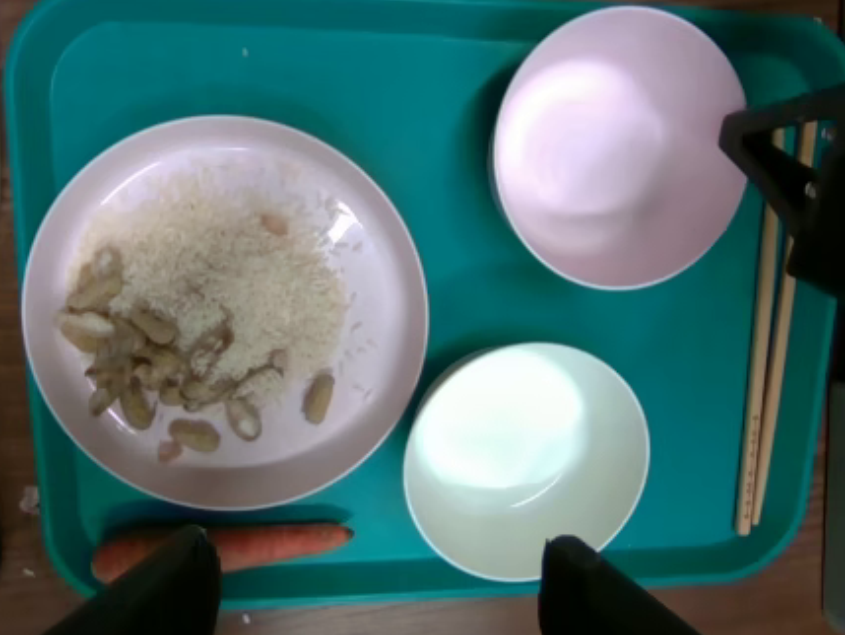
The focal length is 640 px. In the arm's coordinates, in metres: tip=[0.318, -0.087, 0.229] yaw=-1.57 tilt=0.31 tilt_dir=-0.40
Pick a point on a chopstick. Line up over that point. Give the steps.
Chopstick: at (763, 482)
Spot straight below the gripper: (322, 326)
Offset right in the picture: about 0.252 m
Offset up in the picture: about -0.093 m
Picture right, in the arm's axes = (cos(yaw), sin(yaw)) = (cos(-1.57), sin(-1.57)) = (0.001, -1.000)
Picture up, in the arm's axes = (-sin(yaw), cos(yaw)) = (1.000, 0.001)
Move = offset right * picture right + offset up * picture up = 0.252 * (0.001, -1.000) + (-0.093) * (1.000, 0.001) = (-0.093, -0.252) m
New position = tip + move = (0.318, -0.087) + (-0.093, -0.252) = (0.225, -0.339) m
Distance to move = sqrt((-0.093)^2 + (-0.252)^2) = 0.269 m
Lined up before the move (within 0.02 m)? 0.269 >= 0.02, so no
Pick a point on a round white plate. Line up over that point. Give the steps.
Round white plate: at (255, 474)
Spot straight below the gripper: (322, 326)
Offset right in the picture: about -0.035 m
Offset up in the picture: about -0.075 m
Picture right, in the arm's axes = (cos(yaw), sin(yaw)) = (cos(-1.57), sin(-1.57)) = (0.001, -1.000)
Picture up, in the arm's axes = (-sin(yaw), cos(yaw)) = (1.000, 0.001)
Move = offset right * picture right + offset up * picture up = -0.035 * (0.001, -1.000) + (-0.075) * (1.000, 0.001) = (-0.075, 0.035) m
New position = tip + move = (0.318, -0.087) + (-0.075, 0.035) = (0.243, -0.052) m
Distance to move = sqrt((-0.075)^2 + 0.035^2) = 0.083 m
Lined up before the move (within 0.02 m)? 0.083 >= 0.02, so no
